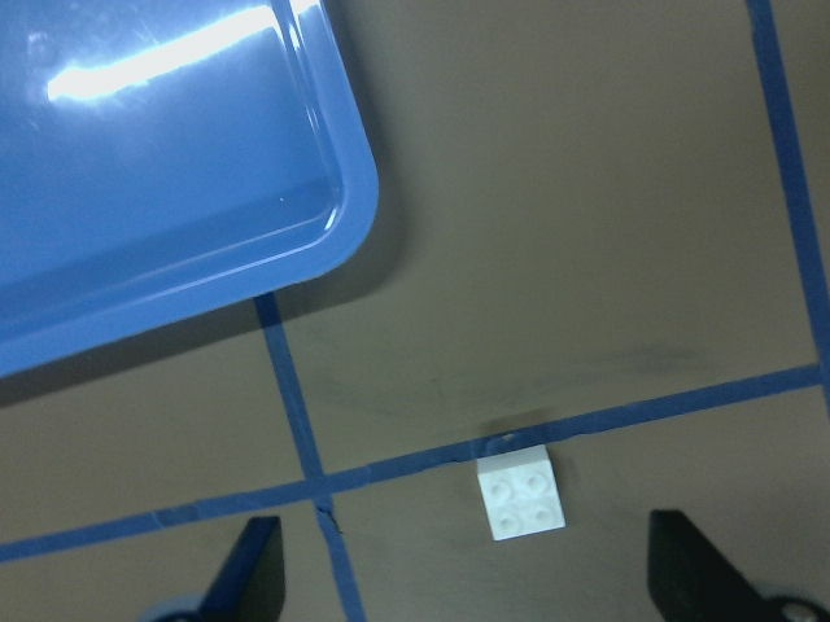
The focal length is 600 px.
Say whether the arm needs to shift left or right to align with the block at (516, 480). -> right
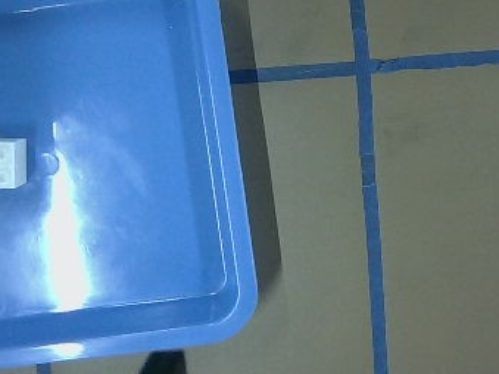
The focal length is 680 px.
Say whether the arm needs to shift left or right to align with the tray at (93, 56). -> left
